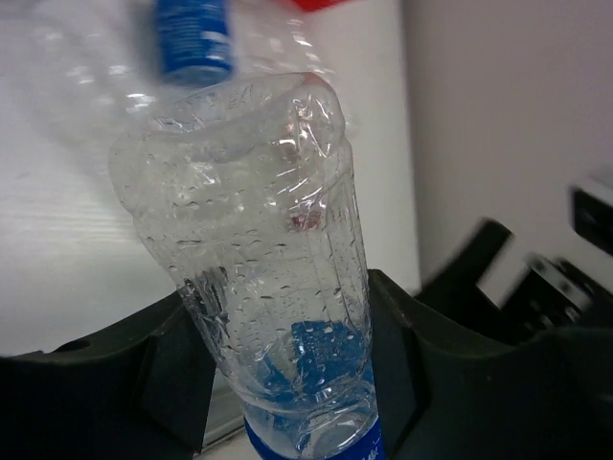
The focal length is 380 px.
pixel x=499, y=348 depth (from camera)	70 mm.
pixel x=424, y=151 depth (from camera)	734 mm.
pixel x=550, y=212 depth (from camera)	590 mm.
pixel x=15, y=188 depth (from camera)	236 mm.
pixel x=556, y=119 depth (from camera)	568 mm.
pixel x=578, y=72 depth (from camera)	535 mm.
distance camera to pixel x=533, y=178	602 mm.
